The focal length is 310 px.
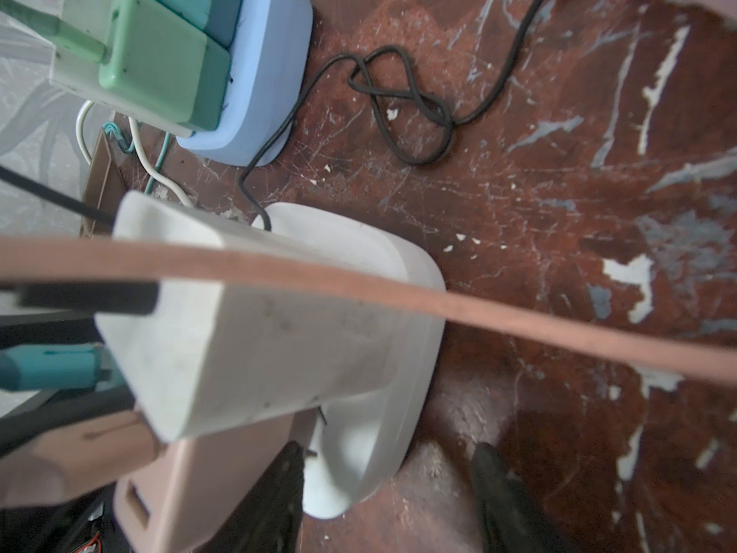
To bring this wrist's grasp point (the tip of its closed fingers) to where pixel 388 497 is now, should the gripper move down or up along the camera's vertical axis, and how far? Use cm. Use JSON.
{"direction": "down", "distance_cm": 3.1}

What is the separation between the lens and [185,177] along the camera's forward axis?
0.899 ft

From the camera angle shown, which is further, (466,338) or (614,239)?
(466,338)

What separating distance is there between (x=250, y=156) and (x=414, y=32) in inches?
4.17

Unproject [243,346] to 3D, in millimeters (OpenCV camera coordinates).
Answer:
(-19, 10, 50)

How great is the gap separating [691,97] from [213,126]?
19.6 cm

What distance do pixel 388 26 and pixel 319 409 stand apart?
159 mm

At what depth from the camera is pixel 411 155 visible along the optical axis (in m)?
0.132

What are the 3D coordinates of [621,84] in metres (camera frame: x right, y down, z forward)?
(0.074, -0.052, 0.087)

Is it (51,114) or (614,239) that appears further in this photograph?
(51,114)

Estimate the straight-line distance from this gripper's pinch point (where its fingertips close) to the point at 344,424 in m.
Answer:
0.015

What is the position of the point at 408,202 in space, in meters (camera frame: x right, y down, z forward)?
(0.017, -0.029, 0.130)

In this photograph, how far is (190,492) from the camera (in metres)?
0.075

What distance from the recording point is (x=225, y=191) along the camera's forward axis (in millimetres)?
228

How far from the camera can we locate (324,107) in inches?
6.65

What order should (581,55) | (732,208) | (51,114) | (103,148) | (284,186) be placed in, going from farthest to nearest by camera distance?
(51,114), (103,148), (284,186), (581,55), (732,208)

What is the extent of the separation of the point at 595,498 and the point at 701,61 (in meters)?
0.112

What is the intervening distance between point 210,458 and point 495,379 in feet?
0.277

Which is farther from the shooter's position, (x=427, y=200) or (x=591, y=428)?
(x=427, y=200)

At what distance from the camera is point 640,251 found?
0.081 m

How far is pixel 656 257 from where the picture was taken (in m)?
0.079

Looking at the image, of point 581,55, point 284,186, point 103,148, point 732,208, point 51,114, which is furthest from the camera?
point 51,114

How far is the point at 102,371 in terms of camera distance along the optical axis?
0.289 feet

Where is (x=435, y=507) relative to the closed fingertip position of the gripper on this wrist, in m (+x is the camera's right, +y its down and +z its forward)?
(0.021, 0.027, 0.016)

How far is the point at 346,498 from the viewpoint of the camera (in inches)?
3.88

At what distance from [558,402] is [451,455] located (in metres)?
0.041

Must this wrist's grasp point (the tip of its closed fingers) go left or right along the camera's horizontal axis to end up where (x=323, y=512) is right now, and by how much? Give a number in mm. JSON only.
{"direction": "left", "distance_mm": 18}
